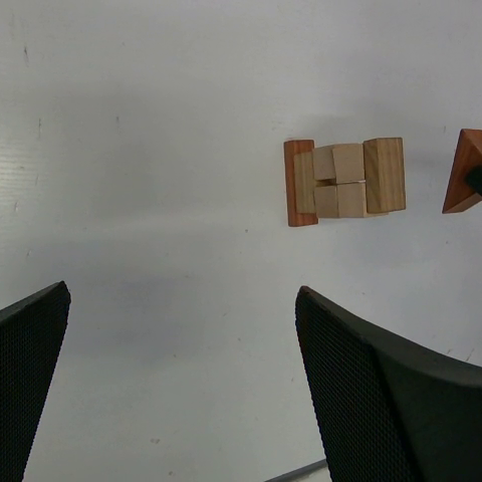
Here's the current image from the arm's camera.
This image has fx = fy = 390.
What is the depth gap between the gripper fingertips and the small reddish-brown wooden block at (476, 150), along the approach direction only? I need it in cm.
13.5cm
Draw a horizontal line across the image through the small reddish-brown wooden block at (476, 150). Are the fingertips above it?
no
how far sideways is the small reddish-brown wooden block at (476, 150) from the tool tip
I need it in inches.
right: 7.6in
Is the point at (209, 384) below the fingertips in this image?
yes
